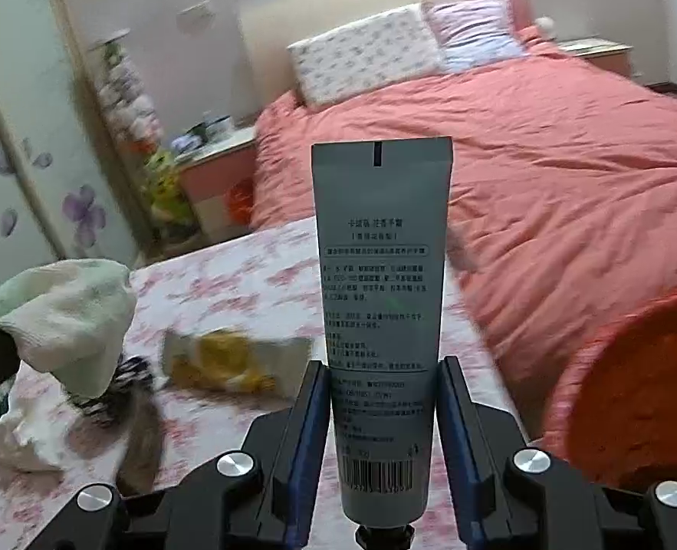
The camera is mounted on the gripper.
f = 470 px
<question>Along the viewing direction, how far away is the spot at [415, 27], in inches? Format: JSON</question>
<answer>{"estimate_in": 76.9}</answer>
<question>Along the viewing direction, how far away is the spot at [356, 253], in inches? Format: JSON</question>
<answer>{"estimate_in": 4.4}</answer>
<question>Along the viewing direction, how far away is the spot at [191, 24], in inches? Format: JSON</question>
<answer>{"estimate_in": 80.0}</answer>
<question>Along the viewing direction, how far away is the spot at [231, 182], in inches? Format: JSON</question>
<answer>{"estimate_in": 83.4}</answer>
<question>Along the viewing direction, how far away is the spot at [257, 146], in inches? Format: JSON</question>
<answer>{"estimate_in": 73.0}</answer>
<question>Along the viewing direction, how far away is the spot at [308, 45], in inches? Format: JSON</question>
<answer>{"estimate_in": 77.8}</answer>
